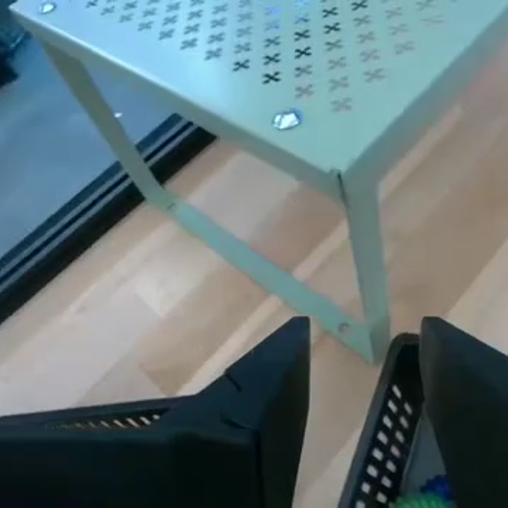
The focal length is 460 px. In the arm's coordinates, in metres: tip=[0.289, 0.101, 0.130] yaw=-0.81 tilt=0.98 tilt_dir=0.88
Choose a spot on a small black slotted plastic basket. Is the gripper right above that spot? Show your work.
Small black slotted plastic basket: pixel (397, 460)
Where the gripper would land: (387, 440)
Offset right in the picture: about 0.003 m
Offset up in the picture: about -0.003 m
Picture right, in the arm's axes = (cos(yaw), sin(yaw)) = (cos(-0.81), sin(-0.81)) = (0.689, -0.724)
Picture up, in the arm's axes = (-sin(yaw), cos(yaw)) = (0.724, 0.689)
Move = offset right * picture right + offset up * picture up = 0.003 * (0.689, -0.724) + (-0.003) * (0.724, 0.689) = (0.000, -0.004) m
Goal = tip + move = (0.289, 0.101) + (0.000, -0.004) = (0.289, 0.097) m
Distance to move = sqrt(0.000^2 + (-0.004)^2) = 0.004 m
Lined up (within 0.02 m)? 0.004 < 0.02, so yes
